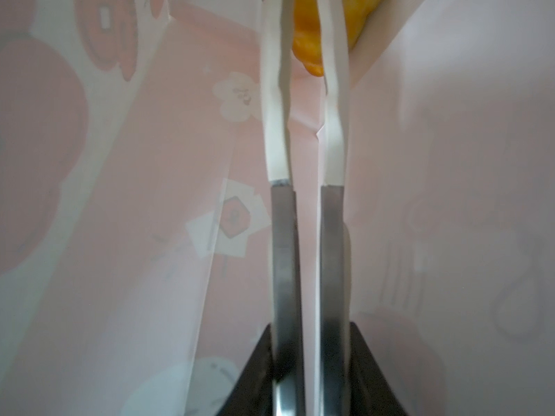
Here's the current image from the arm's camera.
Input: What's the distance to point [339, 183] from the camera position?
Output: About 6.9 cm.
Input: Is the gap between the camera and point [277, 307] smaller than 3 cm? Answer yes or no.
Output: No.
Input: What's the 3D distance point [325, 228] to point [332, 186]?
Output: About 1.2 cm.
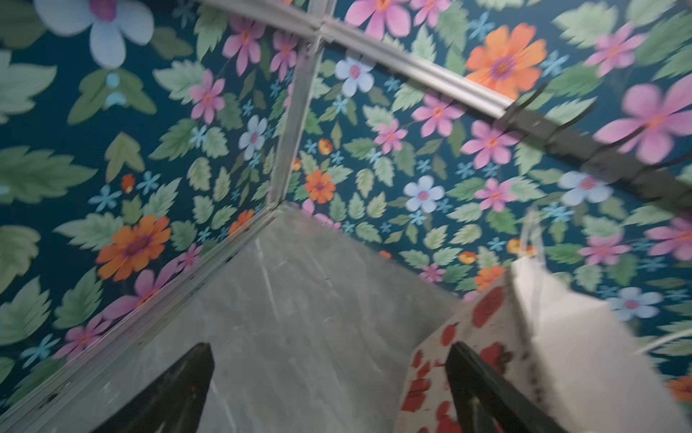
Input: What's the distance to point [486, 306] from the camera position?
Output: About 30.0 cm.
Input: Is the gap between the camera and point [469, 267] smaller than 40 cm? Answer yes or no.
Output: No.
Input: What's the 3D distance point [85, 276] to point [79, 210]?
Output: About 8.8 cm.
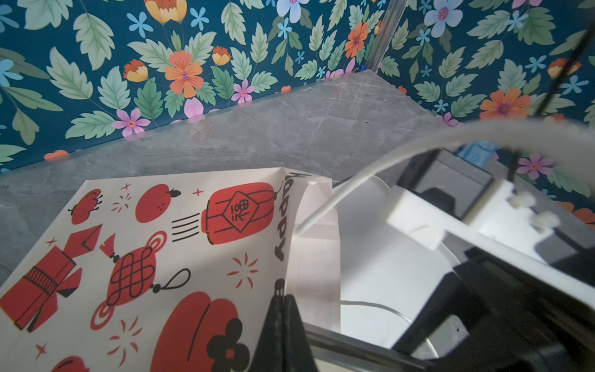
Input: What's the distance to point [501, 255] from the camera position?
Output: About 10.4 cm.
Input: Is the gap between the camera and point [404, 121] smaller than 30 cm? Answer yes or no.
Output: No.
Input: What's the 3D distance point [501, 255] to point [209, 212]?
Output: About 19.2 cm.
